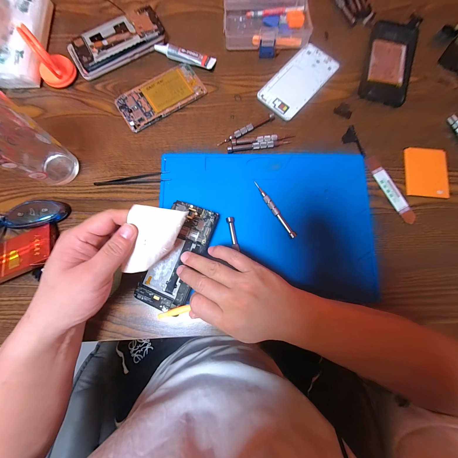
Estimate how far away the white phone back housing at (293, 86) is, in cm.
34.3
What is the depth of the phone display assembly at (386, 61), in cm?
35.2
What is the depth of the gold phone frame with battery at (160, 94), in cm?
33.4
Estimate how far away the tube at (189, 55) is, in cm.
34.3
